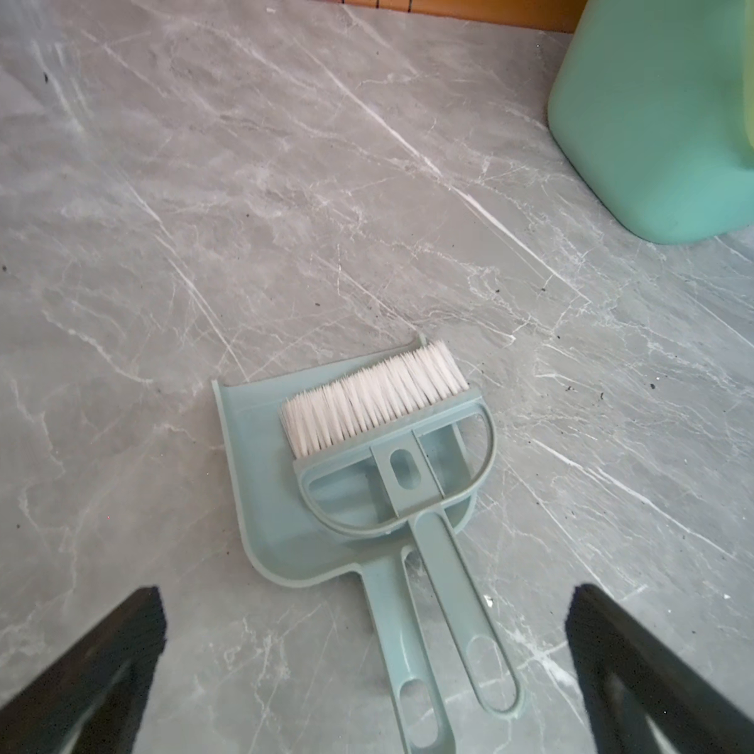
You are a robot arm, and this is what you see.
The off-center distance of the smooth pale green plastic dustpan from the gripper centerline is 3.3 cm left.
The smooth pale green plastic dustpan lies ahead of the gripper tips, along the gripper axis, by 9.7 cm.
